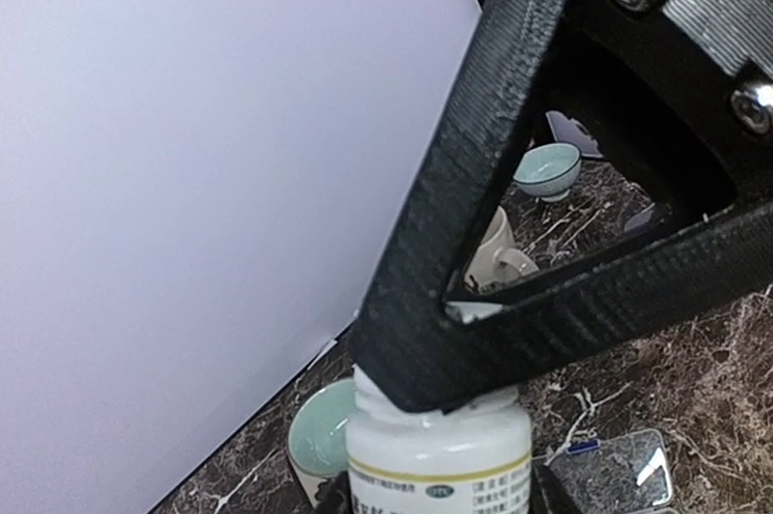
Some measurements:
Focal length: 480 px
- lateral/vertical alignment correction for the small white bottle
- left by 2 mm; up by 26 mm
- How far should you strafe to line up with the mug seen at (316, 436)?
- left by 127 mm
